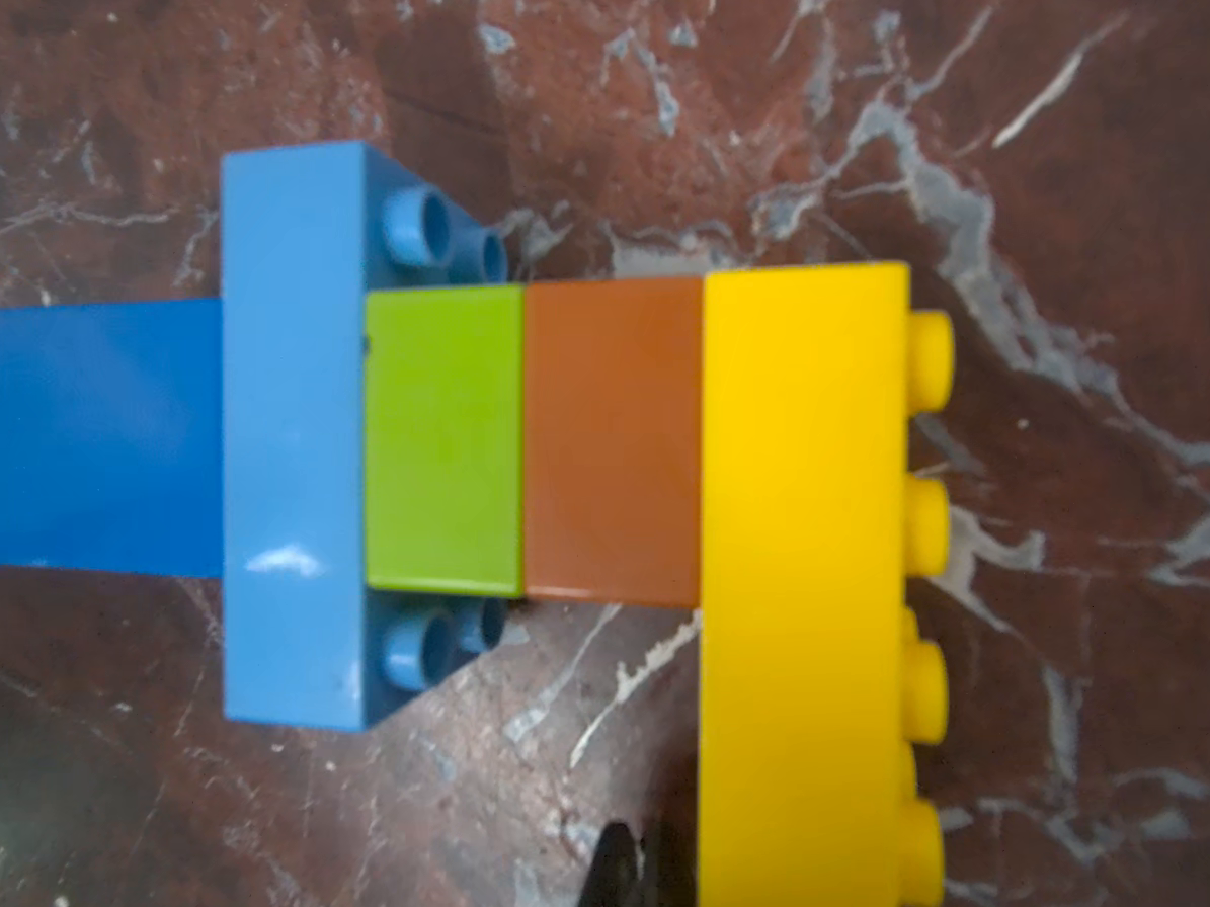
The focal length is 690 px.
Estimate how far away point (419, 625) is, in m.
0.082
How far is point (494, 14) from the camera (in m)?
0.106
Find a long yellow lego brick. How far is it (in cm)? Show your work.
Location: (828, 362)
Opposite edges: (702, 617), (912, 619)
Span in pixels = √((912 − 702)² + (619 − 617)²) = 210 px
Real span ≈ 2.0 cm
Distance = focal length × real span ÷ span in pixels = 690 × 2.0 ÷ 210 = 6.6 cm
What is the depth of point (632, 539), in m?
0.071
